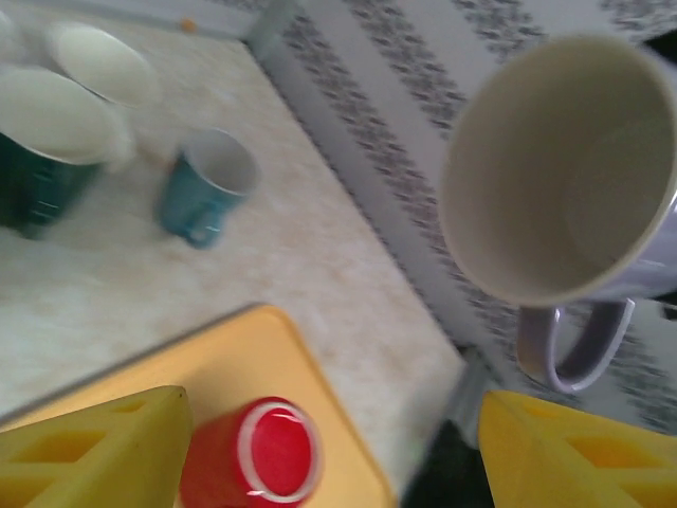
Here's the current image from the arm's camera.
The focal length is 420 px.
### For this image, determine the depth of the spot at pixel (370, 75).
739 mm

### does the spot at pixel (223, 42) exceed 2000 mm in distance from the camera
No

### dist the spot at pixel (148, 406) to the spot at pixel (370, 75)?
755 mm

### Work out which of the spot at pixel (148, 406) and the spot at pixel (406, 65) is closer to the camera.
The spot at pixel (148, 406)

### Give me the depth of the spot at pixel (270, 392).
422 mm

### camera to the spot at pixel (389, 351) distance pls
595 mm

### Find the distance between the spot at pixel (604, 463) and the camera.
71 mm

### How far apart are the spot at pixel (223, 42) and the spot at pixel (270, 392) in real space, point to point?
603 mm

